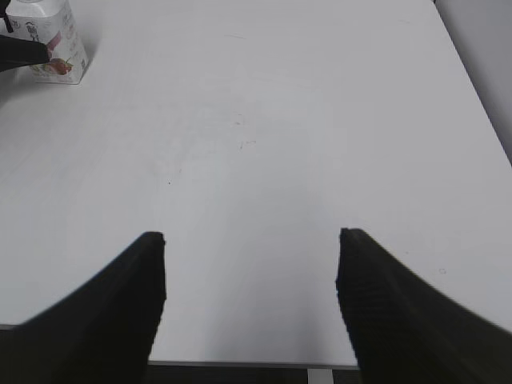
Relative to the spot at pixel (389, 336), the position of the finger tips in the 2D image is higher.
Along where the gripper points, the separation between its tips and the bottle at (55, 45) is 38.9 centimetres.
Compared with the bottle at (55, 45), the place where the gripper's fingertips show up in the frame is lower.
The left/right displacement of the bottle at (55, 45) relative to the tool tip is 22.3 centimetres left.
